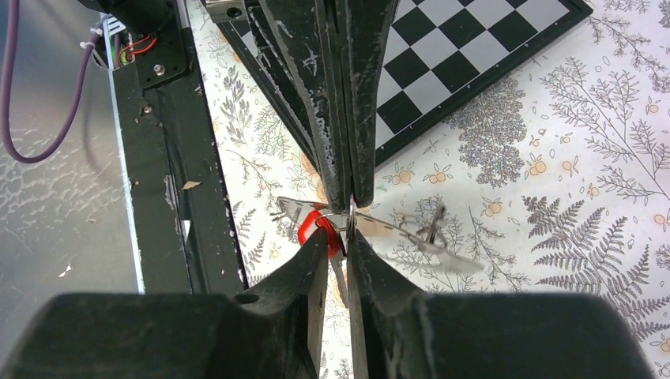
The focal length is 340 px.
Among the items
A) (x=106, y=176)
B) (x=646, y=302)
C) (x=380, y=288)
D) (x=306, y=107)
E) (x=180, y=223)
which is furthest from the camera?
(x=106, y=176)

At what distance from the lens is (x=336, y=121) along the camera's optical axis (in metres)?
0.10

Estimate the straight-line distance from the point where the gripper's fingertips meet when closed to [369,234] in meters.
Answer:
0.21

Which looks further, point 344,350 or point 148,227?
point 148,227

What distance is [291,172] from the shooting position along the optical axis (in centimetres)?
38.6

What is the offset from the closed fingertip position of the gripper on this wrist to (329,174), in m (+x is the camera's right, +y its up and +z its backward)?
(-0.002, 0.025, 0.035)

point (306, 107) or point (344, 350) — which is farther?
point (344, 350)

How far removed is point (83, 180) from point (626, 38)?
0.65 meters

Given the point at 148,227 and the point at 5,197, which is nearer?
the point at 148,227

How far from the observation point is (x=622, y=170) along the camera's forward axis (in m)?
0.32

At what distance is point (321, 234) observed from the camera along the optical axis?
13.5 cm

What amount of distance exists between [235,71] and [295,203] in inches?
7.49

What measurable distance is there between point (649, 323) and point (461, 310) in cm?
38.2

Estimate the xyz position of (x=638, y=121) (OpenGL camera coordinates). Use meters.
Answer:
(0.290, 0.070, -0.326)

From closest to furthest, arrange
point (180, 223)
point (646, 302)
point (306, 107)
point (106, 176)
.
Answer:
1. point (306, 107)
2. point (646, 302)
3. point (180, 223)
4. point (106, 176)

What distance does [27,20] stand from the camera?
51.9cm

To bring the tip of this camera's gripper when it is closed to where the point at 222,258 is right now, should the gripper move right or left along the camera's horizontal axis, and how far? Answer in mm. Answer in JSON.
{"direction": "left", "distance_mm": 129}

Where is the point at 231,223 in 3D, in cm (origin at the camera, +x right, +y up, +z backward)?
(-12.2, -3.4, -39.0)

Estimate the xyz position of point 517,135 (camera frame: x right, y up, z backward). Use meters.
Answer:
(0.182, 0.059, -0.346)

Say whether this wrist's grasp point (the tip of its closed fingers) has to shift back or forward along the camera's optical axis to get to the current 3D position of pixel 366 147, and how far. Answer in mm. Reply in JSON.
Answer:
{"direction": "back", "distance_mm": 39}

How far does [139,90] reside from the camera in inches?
17.60

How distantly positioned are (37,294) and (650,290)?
0.66m

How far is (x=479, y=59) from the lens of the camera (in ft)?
1.14

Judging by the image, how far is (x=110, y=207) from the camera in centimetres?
42.2

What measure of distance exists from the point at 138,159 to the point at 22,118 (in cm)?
21.7

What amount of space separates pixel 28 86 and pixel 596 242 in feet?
2.43

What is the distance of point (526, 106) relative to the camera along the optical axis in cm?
34.9
